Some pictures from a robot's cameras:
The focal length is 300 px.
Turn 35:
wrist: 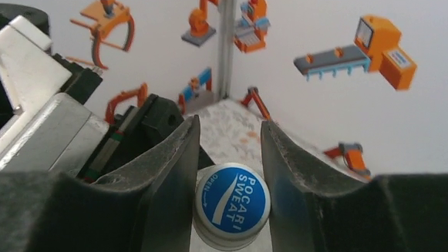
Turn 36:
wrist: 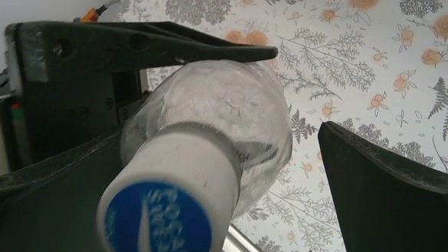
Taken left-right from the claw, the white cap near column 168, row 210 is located one centimetre left.
